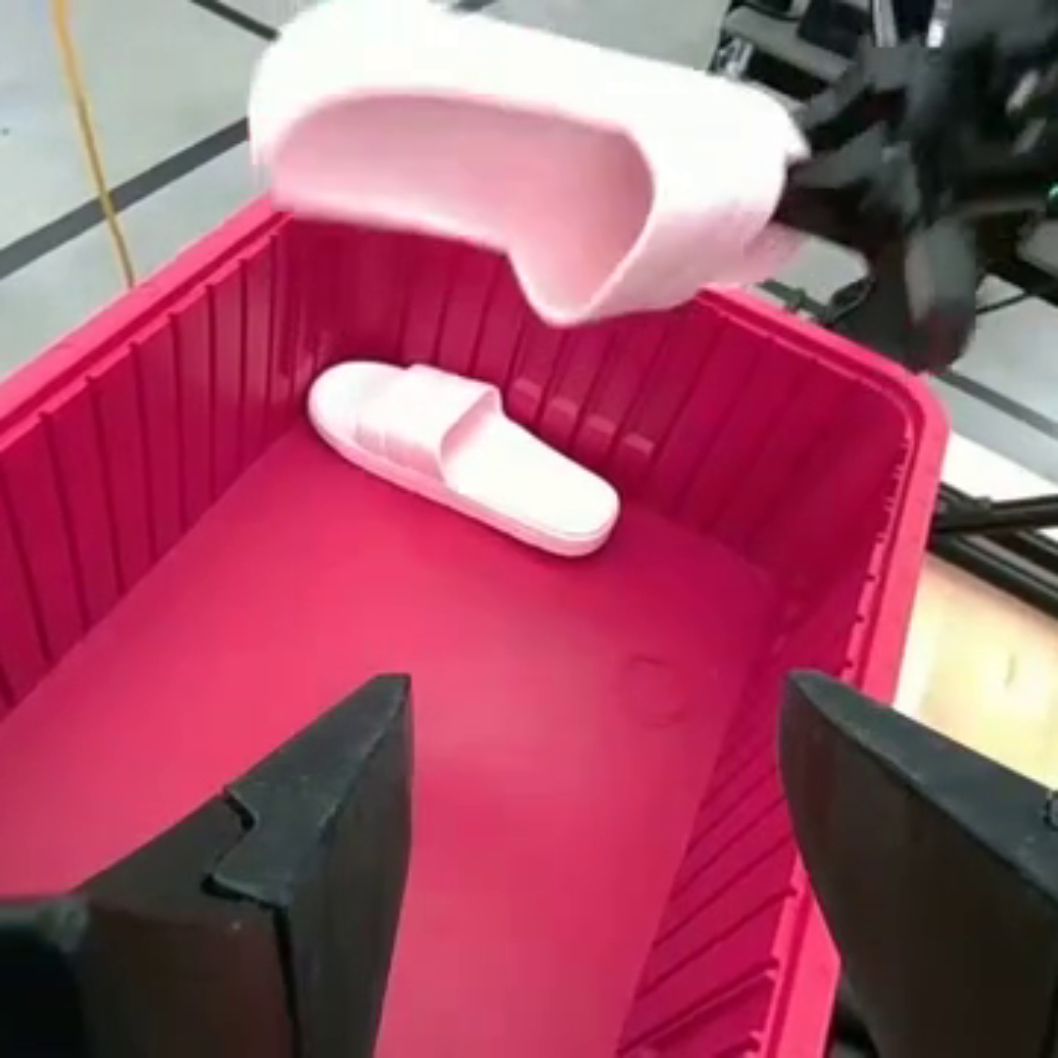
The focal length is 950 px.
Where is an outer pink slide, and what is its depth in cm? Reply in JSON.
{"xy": [477, 130], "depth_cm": 34.6}
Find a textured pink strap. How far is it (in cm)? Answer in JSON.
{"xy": [430, 398], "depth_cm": 68.8}
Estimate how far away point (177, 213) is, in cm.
220.8
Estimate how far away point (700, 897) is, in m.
0.48
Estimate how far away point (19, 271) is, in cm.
196.1
